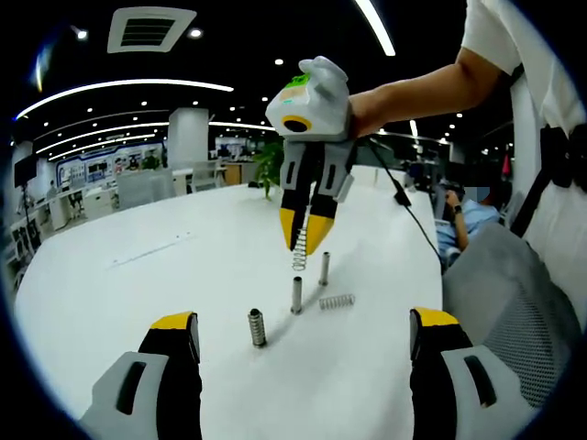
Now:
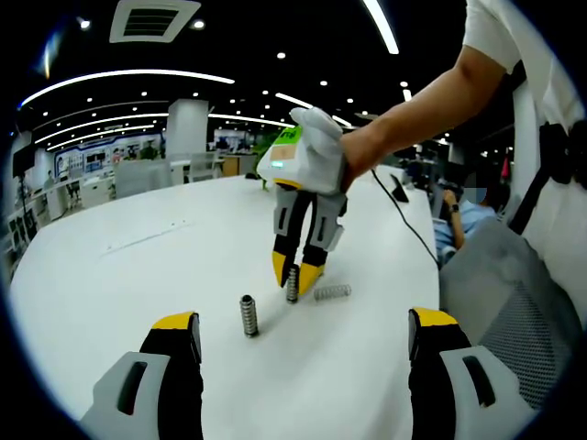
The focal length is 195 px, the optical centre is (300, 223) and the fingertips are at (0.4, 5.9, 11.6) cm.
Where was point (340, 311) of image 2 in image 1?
[345, 319]
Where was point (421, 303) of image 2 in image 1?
[423, 304]
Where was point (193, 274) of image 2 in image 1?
[200, 287]
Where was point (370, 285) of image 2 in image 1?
[373, 291]
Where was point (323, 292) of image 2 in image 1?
[328, 302]
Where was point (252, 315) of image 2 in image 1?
[260, 327]
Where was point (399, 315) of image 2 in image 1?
[401, 319]
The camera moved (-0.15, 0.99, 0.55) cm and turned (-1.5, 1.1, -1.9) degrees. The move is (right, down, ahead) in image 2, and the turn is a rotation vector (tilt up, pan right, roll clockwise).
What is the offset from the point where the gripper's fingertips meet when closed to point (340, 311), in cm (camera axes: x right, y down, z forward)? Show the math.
Match in image 1: (345, 319)
Lens distortion: too large to triangulate
Depth by eye ≈ 24.2 cm
Right of the camera ≈ 5.4 cm
Down from the camera ≈ 12.0 cm
From the fingertips = (right, down, depth) - fingertips = (5.4, 12.0, 24.2) - (0.4, 5.9, 11.6) = (5.0, 6.1, 12.6) cm
Between the fingers? no
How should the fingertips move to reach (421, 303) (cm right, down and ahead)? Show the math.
Match in image 1: (423, 304)
Lens distortion: too large to triangulate
Depth by eye ≈ 24.9 cm
Right of the camera ≈ 19.4 cm
Down from the camera ≈ 12.9 cm
From the fingertips = (right, down, depth) - fingertips = (19.4, 12.9, 24.9) - (0.4, 5.9, 11.6) = (19.0, 7.0, 13.3) cm
Between the fingers? no
